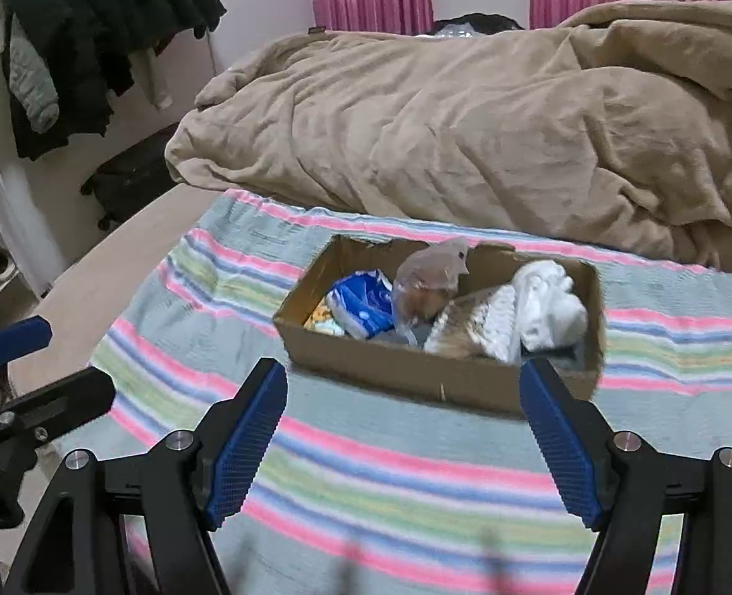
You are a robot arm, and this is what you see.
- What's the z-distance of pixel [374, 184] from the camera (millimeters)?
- 515 millimeters.
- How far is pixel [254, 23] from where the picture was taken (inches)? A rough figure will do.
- 78 inches.
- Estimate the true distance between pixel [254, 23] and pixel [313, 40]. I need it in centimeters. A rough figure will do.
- 181 centimeters.
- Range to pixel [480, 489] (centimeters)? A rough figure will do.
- 24 centimeters.
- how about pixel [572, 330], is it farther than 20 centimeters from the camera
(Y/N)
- Y.
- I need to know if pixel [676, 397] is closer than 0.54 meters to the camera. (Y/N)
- Y.
